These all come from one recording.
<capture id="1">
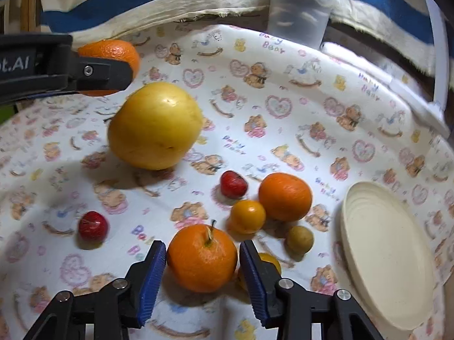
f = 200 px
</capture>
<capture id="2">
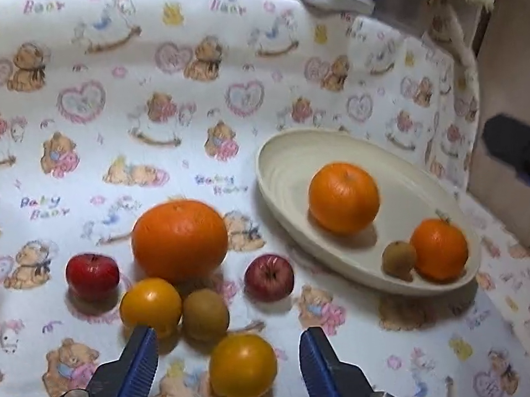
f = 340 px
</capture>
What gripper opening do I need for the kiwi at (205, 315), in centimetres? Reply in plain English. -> About 2.1 cm, judging by the image.
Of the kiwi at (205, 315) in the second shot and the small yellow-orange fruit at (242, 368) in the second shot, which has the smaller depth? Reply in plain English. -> The small yellow-orange fruit, I think.
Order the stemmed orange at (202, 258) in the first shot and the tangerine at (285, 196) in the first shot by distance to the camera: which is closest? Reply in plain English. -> That would be the stemmed orange.
